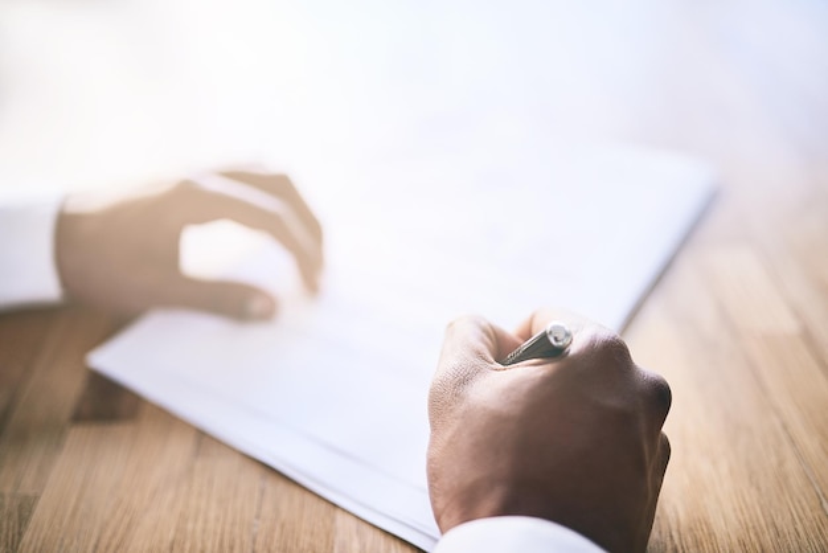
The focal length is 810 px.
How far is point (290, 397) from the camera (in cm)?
35.7
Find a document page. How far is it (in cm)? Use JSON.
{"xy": [401, 314], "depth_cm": 39.2}
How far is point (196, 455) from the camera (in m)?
0.336
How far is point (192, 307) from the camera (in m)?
0.405
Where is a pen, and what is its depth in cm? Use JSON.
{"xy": [542, 344], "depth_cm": 28.2}
